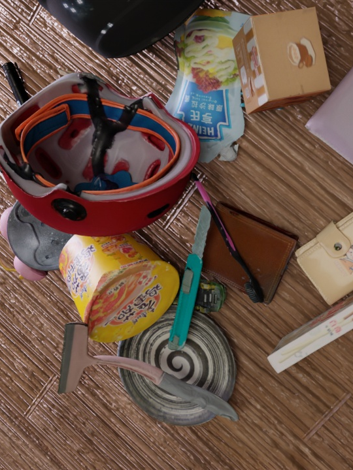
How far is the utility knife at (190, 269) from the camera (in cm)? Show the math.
Edges: (207, 208), (174, 350)
Real size parallel to the image plane ≈ 19.1 cm
Apparent size = √((207 − 174)² + (350 − 208)²) = 146 px
Focal length ≈ 600 px
Distance = focal length × real size / apparent size = 600 × 19.1 / 146 = 78.5 cm
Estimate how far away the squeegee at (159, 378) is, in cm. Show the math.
Edges: (58, 383), (237, 413)
Real size parallel to the image plane ≈ 24.3 cm
Apparent size = √((237 − 58)² + (413 − 383)²) = 181 px
Distance = focal length × real size / apparent size = 600 × 24.3 / 181 = 80.6 cm
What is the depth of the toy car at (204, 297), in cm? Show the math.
Edges: (178, 291), (223, 304)
Real size parallel to the image plane ≈ 6.4 cm
Apparent size = √((223 − 178)² + (304 − 291)²) = 47 px
Distance = focal length × real size / apparent size = 600 × 6.4 / 47 = 81.7 cm
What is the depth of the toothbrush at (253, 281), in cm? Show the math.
Edges: (194, 173), (259, 302)
Real size parallel to the image plane ≈ 18.6 cm
Apparent size = √((259 − 194)² + (302 − 173)²) = 144 px
Distance = focal length × real size / apparent size = 600 × 18.6 / 144 = 77.5 cm
